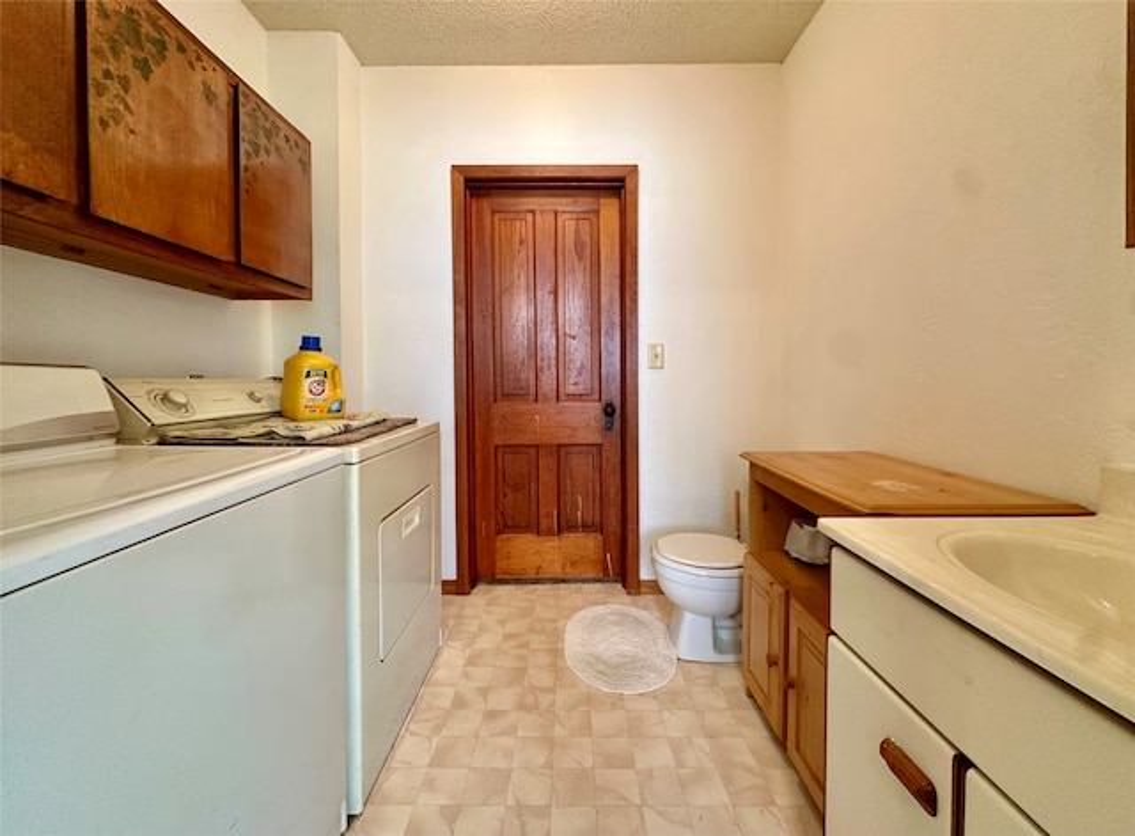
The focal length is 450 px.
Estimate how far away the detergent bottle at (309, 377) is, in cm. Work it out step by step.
Opposite edges: (313, 335), (313, 420)
Actual span ≈ 27.7 cm
Span in pixels = 420 - 335 = 85 px
Depth = focal length × actual span / span in pixels = 450 × 27.7 / 85 = 146.6 cm
